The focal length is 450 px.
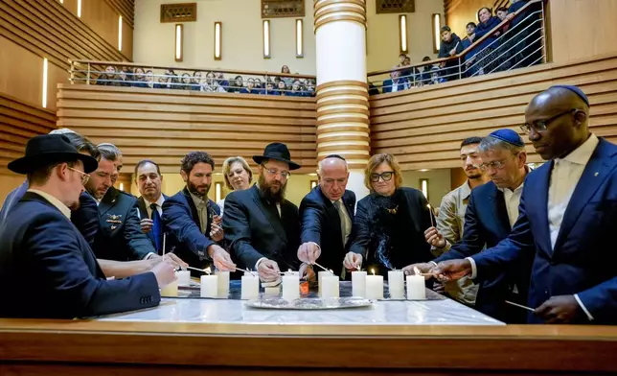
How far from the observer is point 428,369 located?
1.15m

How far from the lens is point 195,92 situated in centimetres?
915

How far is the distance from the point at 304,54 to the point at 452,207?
34.8ft

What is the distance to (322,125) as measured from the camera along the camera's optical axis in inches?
335

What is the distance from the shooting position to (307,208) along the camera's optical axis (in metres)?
2.96

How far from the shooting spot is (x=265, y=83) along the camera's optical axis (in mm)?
9633

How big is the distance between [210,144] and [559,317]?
8350mm

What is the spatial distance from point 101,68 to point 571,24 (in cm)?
971

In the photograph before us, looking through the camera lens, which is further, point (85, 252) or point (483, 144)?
point (483, 144)

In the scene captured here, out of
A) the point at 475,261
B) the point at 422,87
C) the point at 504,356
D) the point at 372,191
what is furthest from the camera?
the point at 422,87

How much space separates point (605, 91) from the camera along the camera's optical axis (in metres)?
6.19

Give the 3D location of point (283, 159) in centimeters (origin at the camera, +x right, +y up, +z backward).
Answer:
(-16, 18, -279)

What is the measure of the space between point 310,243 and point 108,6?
38.5ft

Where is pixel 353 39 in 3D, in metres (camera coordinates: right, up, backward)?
(0.79, 2.64, -8.00)

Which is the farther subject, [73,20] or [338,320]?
[73,20]

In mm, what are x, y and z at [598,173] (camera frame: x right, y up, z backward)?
(1055, 54, -1634)

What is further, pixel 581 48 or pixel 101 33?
pixel 101 33

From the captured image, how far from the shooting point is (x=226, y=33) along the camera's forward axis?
13.0 metres

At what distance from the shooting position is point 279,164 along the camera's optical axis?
2840 mm

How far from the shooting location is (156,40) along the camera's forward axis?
13094mm

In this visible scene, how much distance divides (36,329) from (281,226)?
175 cm

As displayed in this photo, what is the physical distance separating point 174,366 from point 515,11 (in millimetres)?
7224

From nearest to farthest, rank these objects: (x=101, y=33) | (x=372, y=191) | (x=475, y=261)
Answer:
(x=475, y=261)
(x=372, y=191)
(x=101, y=33)
